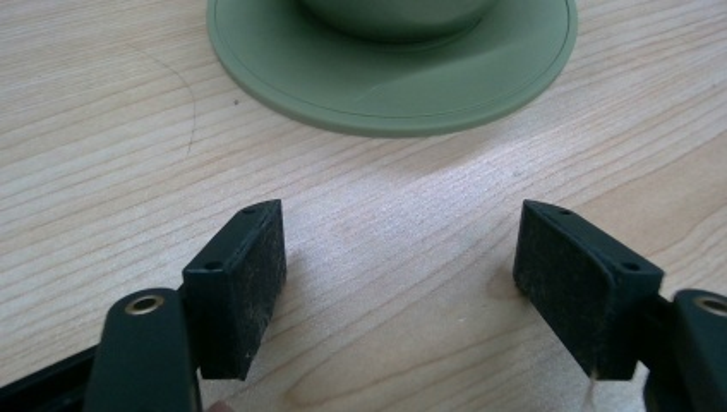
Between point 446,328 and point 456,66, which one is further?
point 456,66

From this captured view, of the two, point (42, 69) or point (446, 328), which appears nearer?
point (446, 328)

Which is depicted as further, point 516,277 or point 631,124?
point 631,124

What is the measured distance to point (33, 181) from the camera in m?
0.121

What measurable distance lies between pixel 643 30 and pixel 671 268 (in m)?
0.112

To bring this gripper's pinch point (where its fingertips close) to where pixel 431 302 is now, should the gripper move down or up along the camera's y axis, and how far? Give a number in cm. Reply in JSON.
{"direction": "down", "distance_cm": 1.9}

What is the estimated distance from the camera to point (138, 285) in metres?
0.104

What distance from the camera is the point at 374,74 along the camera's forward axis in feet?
0.458

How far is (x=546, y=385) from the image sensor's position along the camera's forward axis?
9.1 centimetres

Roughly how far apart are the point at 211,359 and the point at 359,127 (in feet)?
0.283

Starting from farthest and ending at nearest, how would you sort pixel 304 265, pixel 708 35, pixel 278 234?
pixel 708 35 > pixel 304 265 > pixel 278 234

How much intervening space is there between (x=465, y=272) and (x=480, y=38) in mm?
98

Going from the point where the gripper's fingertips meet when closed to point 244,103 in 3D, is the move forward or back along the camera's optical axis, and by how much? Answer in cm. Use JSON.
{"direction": "forward", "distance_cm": 2.4}

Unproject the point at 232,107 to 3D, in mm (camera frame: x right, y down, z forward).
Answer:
(-49, -37, 137)

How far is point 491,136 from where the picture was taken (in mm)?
130

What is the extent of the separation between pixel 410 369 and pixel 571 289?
0.044m

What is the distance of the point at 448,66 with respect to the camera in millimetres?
141

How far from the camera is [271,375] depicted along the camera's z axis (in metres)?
0.093

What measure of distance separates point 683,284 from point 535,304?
0.175ft

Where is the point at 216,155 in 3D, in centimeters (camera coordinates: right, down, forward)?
(-5.0, -1.7, 12.6)

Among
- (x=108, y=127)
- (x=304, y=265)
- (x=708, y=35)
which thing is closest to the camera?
(x=304, y=265)

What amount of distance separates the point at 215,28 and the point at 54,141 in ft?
0.241

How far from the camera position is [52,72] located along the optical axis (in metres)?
0.146

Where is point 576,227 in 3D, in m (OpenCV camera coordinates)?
(0.043, 0.004, 0.075)

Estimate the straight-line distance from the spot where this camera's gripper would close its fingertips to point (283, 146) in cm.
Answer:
4.9

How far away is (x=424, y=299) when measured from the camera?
102 mm

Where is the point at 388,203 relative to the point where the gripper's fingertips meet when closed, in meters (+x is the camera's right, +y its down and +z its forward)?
(-0.002, -0.008, 0.004)
